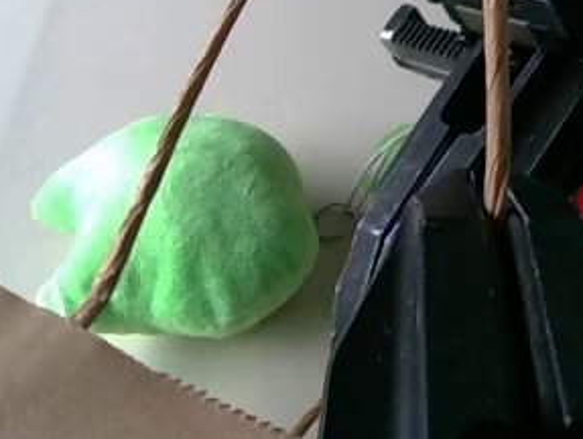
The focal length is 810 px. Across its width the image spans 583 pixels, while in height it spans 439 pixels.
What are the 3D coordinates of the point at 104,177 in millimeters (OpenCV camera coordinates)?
(-59, -14, 271)

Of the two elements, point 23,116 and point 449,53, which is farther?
point 23,116

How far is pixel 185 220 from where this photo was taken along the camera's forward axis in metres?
0.243

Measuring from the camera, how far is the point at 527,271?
0.232 ft

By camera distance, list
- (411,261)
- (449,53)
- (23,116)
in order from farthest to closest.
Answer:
(23,116) → (449,53) → (411,261)

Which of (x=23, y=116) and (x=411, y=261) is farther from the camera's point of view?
(x=23, y=116)

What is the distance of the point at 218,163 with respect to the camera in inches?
10.10

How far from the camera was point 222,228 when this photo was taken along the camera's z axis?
9.54 inches

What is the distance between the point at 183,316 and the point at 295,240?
0.040m

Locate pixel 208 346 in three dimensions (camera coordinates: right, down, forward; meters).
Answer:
(-0.026, 0.041, 0.273)

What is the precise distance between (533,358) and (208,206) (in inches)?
7.37

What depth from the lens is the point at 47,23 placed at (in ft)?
1.479

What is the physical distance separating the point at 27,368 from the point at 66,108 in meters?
0.278

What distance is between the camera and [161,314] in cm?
24.4

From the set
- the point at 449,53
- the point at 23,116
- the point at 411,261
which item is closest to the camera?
the point at 411,261

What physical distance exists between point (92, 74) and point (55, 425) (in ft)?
1.007

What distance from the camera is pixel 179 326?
0.245m

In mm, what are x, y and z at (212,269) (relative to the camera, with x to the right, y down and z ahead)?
(-22, 14, 239)

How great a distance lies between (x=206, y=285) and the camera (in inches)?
9.40

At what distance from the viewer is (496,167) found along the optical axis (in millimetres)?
88
